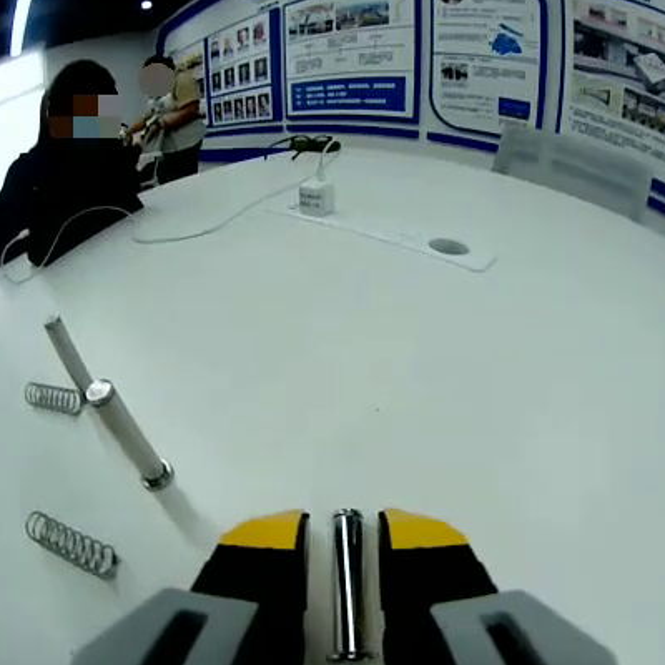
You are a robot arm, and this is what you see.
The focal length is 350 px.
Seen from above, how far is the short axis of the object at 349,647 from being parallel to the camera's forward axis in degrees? 88 degrees
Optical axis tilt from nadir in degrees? 53 degrees
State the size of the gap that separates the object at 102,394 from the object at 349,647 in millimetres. 75 millimeters
